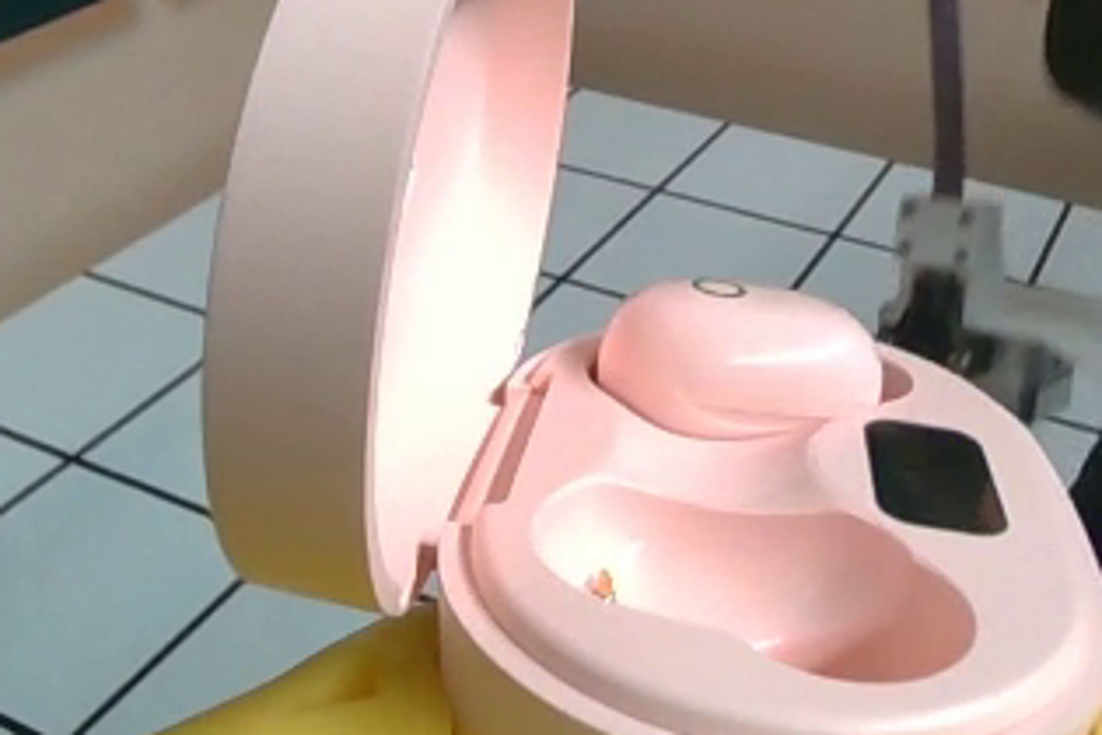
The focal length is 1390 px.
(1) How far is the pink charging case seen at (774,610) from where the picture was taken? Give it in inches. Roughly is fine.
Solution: Roughly 3 in from the viewpoint.
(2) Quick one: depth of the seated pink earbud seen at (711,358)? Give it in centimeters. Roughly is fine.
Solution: It's about 9 cm away.
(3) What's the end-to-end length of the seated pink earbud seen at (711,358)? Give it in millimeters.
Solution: 20 mm or so.
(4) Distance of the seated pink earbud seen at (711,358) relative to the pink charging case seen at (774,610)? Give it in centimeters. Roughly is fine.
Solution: Around 2 cm.
